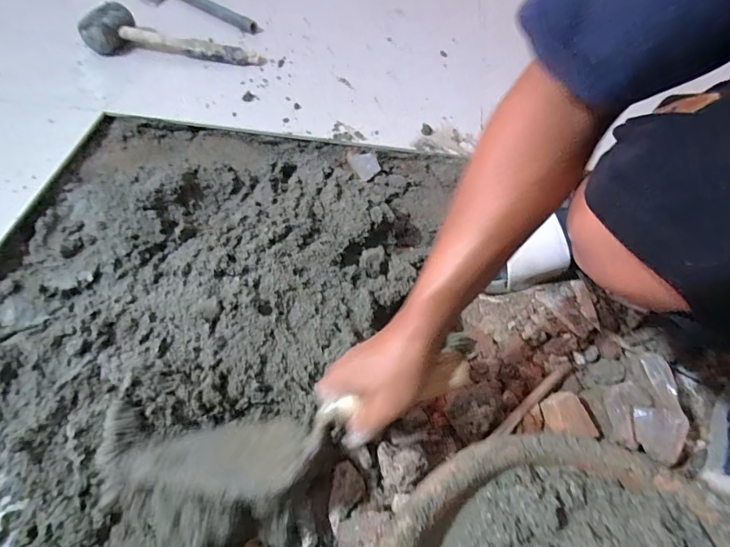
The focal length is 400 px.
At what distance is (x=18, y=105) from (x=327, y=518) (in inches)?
30.38

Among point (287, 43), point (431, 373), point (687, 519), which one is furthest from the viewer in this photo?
point (287, 43)

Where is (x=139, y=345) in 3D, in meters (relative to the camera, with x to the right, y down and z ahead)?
(-0.243, 0.078, 0.434)

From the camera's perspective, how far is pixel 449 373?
34.8 cm

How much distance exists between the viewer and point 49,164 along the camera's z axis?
0.569 m

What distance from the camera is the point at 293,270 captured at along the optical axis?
1.508 feet

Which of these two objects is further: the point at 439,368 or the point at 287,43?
the point at 287,43

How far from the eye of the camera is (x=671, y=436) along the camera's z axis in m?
0.407

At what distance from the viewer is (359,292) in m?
0.465

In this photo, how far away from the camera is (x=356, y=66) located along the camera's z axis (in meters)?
0.727

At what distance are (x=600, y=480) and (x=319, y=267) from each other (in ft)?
1.049

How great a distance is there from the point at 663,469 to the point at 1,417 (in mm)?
574

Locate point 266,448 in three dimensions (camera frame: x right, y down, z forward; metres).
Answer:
(-0.090, 0.160, 0.371)

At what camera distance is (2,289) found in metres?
0.471

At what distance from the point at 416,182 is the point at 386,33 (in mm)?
387

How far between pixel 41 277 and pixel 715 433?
787 mm

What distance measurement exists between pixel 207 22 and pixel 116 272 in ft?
1.865

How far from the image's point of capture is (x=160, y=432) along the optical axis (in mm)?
376

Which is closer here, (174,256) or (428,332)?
(428,332)

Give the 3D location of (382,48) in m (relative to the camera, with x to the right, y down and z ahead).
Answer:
(0.033, -0.430, 0.763)

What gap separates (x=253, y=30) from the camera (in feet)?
2.525

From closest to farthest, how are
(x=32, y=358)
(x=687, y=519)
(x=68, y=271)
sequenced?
(x=687, y=519) → (x=32, y=358) → (x=68, y=271)

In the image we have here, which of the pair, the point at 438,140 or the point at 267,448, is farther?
the point at 438,140
